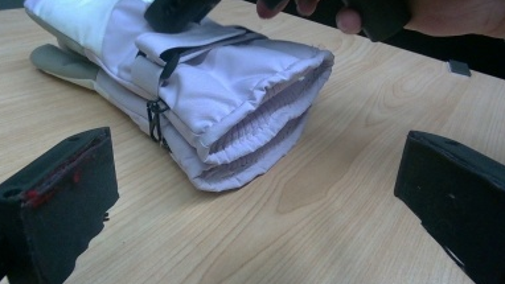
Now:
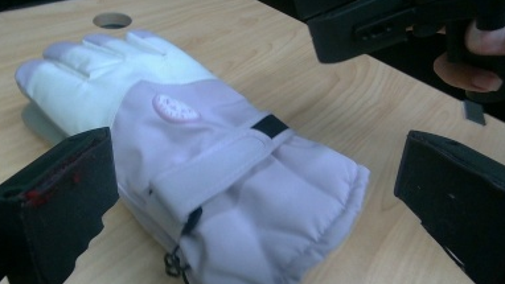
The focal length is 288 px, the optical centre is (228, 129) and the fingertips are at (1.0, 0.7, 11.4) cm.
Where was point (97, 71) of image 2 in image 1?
out of view
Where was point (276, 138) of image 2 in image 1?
[249, 34]
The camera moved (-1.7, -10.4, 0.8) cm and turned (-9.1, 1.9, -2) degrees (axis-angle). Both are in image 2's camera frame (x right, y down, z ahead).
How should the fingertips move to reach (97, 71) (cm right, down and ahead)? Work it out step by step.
In image 1: out of view, so can't triangulate
Depth by eye ≈ 18.8 cm
Right of the camera = (x - centre x) * depth / focal length = (97 - 228) * 18.8 / 288 = -8.6 cm
Down from the camera = (y - centre y) * depth / focal length = (71 - 129) * 18.8 / 288 = -3.8 cm
From the fingertips = (right, down, depth) - fingertips = (-8.6, -3.8, 18.8) - (1.0, 0.7, 11.4) = (-9.6, -4.5, 7.4) cm
Between the fingers? no
